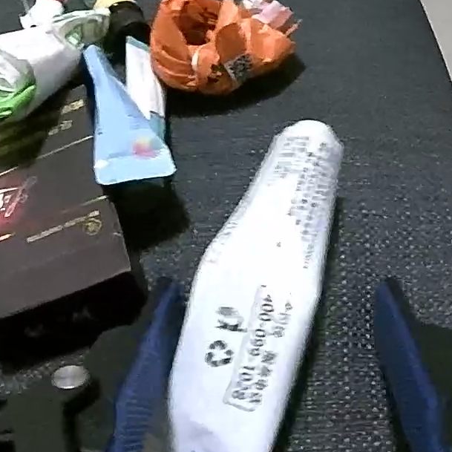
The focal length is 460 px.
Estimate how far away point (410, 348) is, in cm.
8.4
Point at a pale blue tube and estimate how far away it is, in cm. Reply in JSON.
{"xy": [124, 128], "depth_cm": 12.2}
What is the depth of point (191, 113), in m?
0.165
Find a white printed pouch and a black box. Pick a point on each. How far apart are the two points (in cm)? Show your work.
White printed pouch: at (260, 313), depth ≈ 8.7 cm
Black box: at (33, 232), depth ≈ 10.1 cm
Gap in the image plane ≈ 5.9 cm
Depth gap = 10.1 - 8.7 = 1.4 cm
Straight-line distance = √(gap in the image plane² + depth gap²) = √(5.9² + 1.4²) = 6.1 cm
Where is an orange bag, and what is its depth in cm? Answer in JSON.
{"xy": [217, 41], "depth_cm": 14.9}
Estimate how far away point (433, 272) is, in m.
0.122
